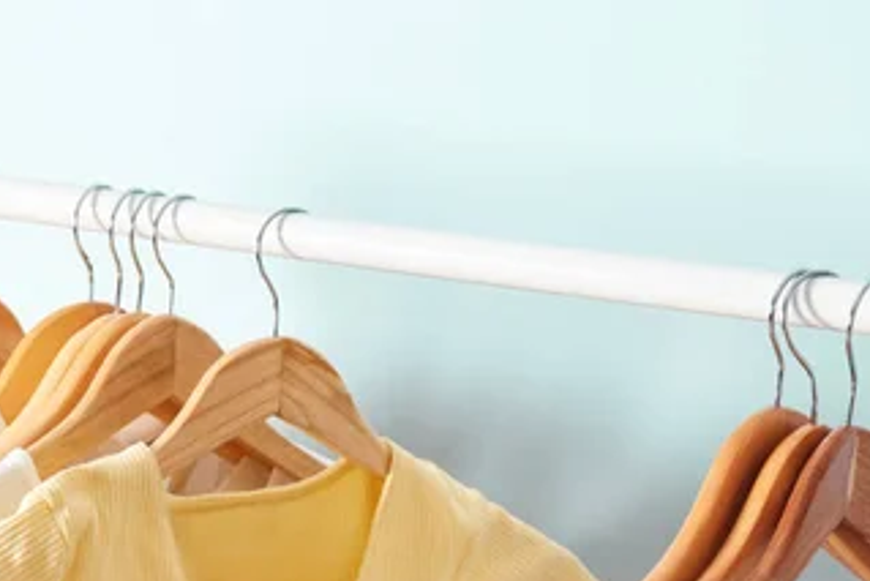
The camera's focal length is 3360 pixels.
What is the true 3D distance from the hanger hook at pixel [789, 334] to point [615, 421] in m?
0.38 m
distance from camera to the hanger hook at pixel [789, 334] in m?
1.78 m
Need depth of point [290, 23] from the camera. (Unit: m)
2.33 m
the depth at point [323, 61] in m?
2.31 m
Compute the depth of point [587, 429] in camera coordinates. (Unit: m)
2.18 m
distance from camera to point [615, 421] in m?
2.16 m
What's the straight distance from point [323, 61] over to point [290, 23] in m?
0.04 m
